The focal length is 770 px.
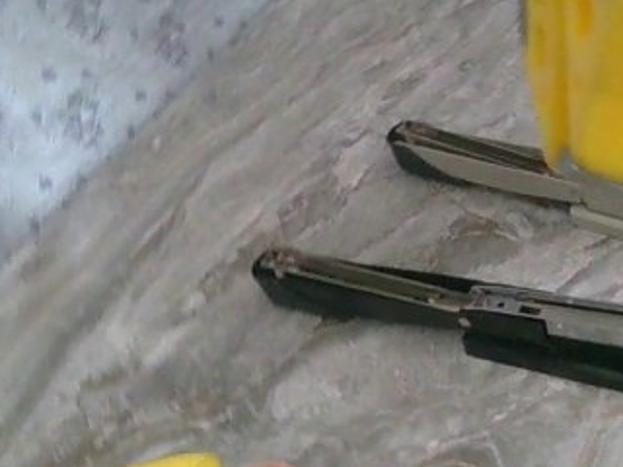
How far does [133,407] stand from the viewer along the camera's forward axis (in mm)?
457

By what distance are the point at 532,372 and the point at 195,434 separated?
18.2cm

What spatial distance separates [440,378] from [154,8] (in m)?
0.468

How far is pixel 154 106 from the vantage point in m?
0.719

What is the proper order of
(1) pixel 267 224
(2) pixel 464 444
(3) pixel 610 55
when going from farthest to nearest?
(1) pixel 267 224
(2) pixel 464 444
(3) pixel 610 55

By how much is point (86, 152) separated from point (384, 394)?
39.1cm

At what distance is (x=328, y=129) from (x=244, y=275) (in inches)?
5.67

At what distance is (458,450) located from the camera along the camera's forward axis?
1.157 ft

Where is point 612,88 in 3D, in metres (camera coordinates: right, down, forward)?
(0.051, -0.025, 0.123)

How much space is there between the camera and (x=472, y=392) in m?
0.371

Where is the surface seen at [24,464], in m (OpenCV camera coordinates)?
(-0.159, 0.129, 0.460)

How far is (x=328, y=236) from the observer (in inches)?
19.55

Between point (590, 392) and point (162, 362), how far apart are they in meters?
0.252

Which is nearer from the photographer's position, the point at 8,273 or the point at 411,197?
the point at 411,197

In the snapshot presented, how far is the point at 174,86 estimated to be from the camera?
2.396 feet

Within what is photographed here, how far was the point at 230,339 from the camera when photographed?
1.523 ft

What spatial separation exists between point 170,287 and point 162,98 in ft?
0.855

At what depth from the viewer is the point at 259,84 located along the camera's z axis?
0.672 metres

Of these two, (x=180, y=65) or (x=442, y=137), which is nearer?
(x=442, y=137)

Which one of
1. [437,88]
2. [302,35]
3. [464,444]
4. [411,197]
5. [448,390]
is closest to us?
[464,444]

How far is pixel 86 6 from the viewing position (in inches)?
25.73

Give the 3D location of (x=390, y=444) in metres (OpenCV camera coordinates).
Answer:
(0.038, 0.102, 0.370)

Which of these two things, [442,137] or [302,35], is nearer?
[442,137]
